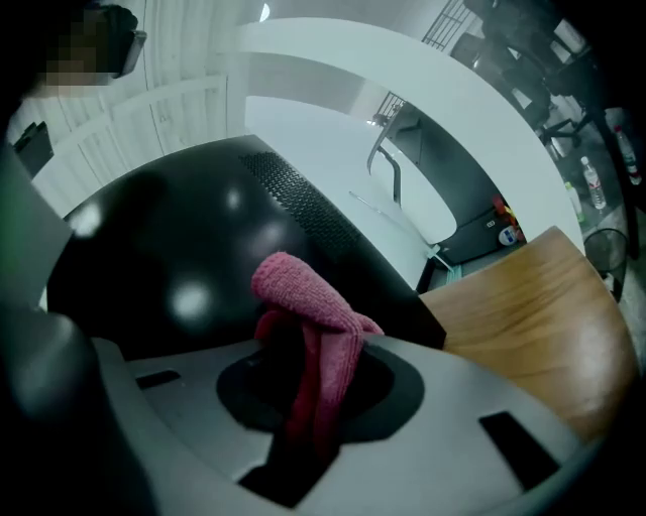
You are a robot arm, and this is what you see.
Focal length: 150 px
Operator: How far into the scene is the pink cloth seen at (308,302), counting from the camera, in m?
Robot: 0.075m
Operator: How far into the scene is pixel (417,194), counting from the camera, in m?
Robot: 0.901m
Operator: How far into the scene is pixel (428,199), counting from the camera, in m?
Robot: 0.856m
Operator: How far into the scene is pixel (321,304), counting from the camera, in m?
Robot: 0.074m
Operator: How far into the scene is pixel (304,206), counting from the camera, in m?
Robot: 0.189m
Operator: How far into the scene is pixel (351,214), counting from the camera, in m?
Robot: 1.204m
